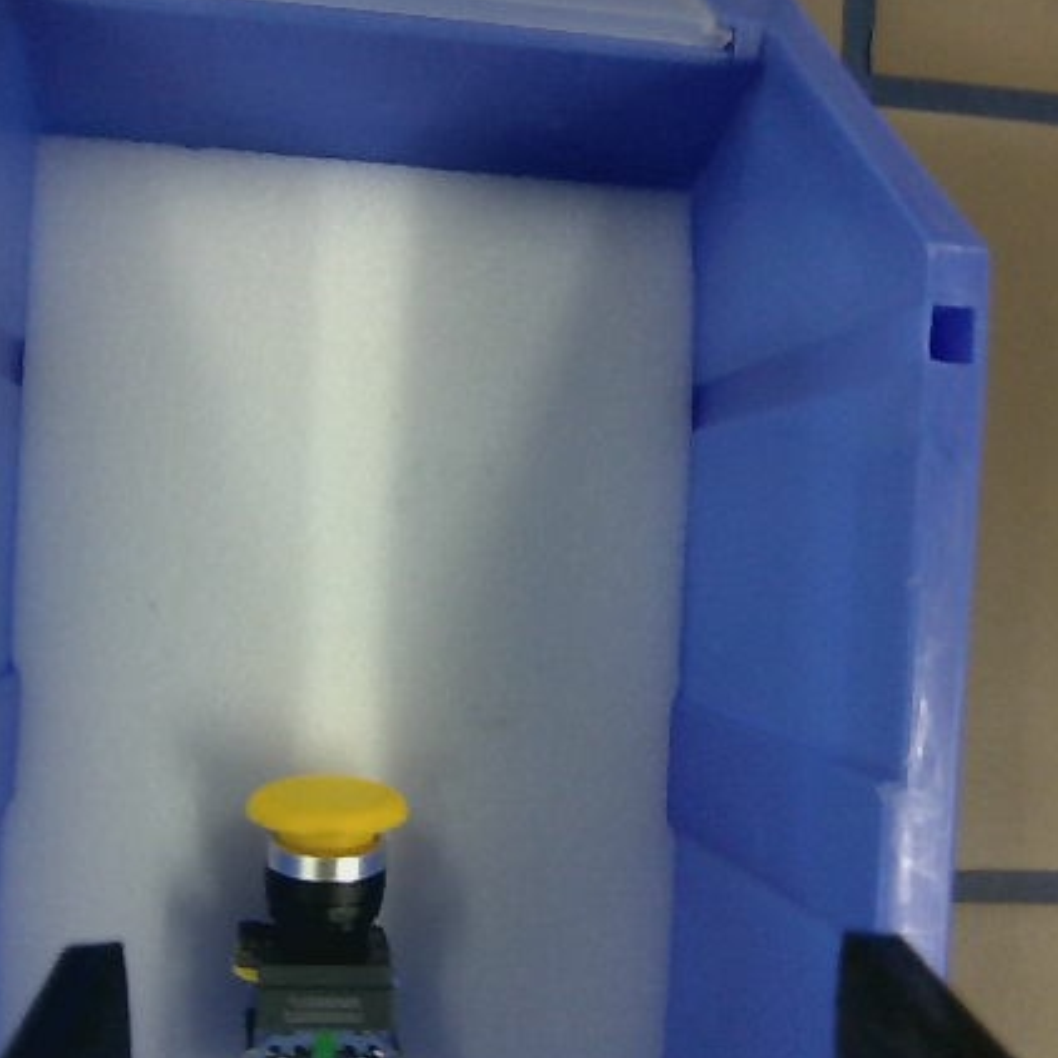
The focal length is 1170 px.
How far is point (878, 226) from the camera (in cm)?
22.6
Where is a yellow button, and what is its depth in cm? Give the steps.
Location: (322, 816)
Edge pixels: (249, 816), (407, 816)
Span in the image = 407 − 249 = 158 px
True span ≈ 3.8 cm
Distance = focal length × true span ÷ span in the image = 1170 × 3.8 ÷ 158 = 28.1 cm
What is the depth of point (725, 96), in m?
0.285
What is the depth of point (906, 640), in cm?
21.3
